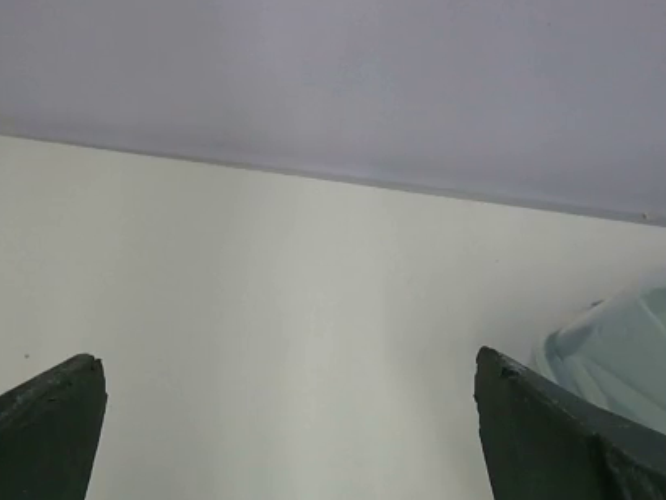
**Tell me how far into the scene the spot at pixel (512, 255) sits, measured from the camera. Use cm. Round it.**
63

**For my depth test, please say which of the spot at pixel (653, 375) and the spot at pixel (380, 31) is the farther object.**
spot at pixel (380, 31)

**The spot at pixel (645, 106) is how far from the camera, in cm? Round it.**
60

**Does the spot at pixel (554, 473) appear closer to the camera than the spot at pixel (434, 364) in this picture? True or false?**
true

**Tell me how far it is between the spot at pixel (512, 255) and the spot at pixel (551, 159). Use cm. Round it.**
11

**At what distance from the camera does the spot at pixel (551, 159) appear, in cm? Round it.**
65

